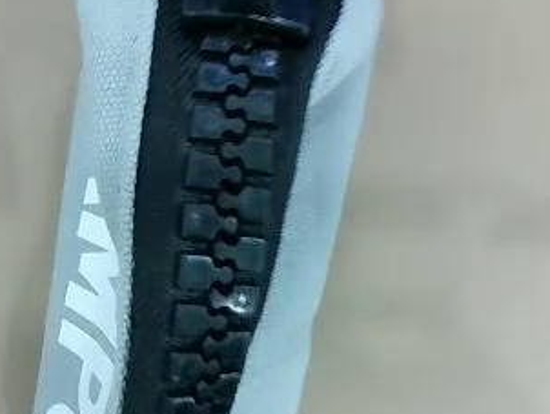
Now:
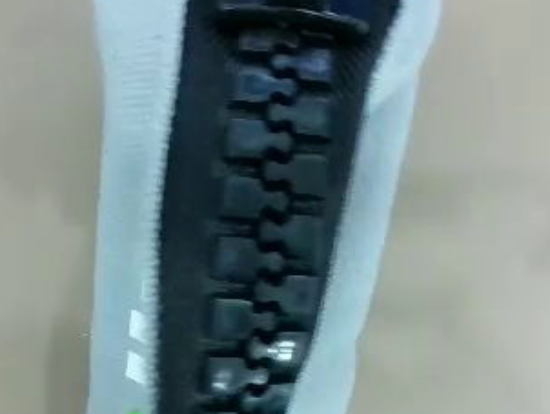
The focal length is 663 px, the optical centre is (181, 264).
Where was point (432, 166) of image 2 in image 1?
[409, 167]
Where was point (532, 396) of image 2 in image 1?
[511, 388]
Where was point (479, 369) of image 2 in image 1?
[458, 361]
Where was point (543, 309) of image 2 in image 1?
[519, 303]
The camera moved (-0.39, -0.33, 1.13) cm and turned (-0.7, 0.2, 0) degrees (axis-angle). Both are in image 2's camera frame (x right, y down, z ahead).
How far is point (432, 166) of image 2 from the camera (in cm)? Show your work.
Same point in image 1: (409, 167)
Lens distortion: too large to triangulate
Estimated depth ≈ 17.5 cm
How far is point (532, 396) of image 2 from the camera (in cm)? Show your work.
Same point in image 1: (511, 388)
Lens distortion: too large to triangulate
Estimated depth ≈ 19.4 cm
